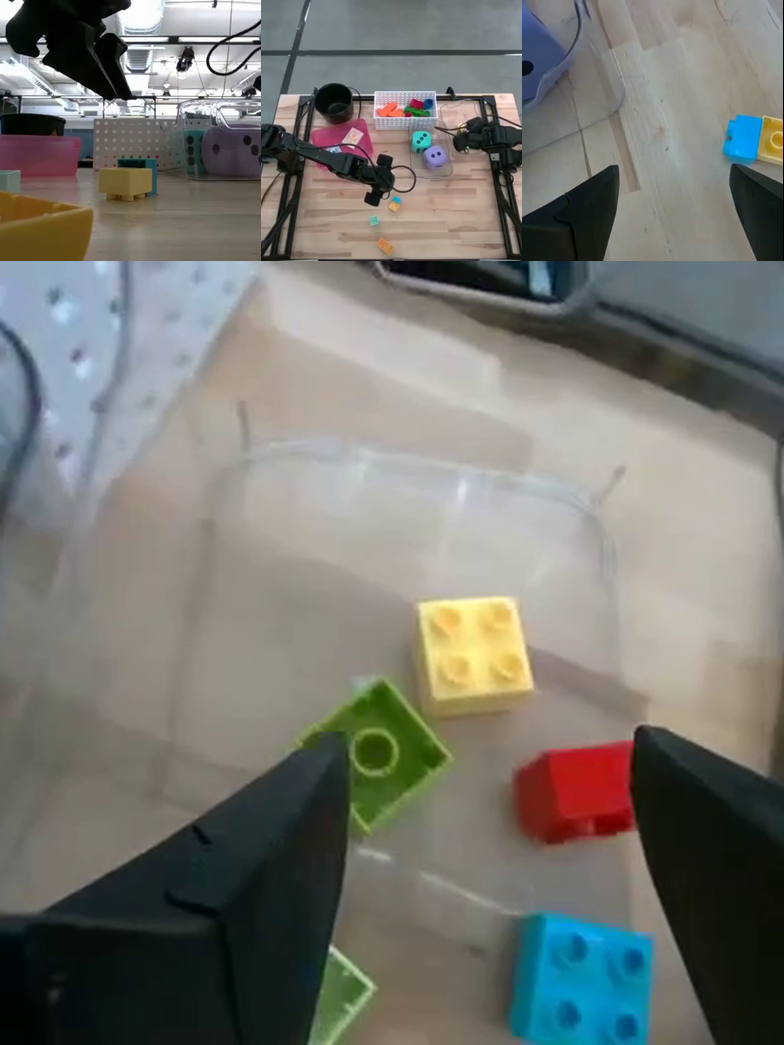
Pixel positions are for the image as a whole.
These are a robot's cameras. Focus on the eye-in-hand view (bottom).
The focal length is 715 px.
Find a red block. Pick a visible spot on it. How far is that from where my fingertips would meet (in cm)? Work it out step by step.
Where the fingertips would meet: pixel (506, 773), depth ~ 10.9 cm
Red block: pixel (575, 790), depth ~ 21.1 cm
Ahead = object depth - fingertip depth = 21.1 - 10.9 = 10.2 cm
Right of the fingertips ~ 3.0 cm
Down from the fingertips ~ 2.3 cm
Total distance = sqrt(ahead**2 + right**2 + down**2) = sqrt(10.2**2 + 3.0**2 + 2.3**2) = 10.9 cm
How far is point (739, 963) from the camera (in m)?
0.077
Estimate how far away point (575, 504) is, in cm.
27.5
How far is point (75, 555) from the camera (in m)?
0.231
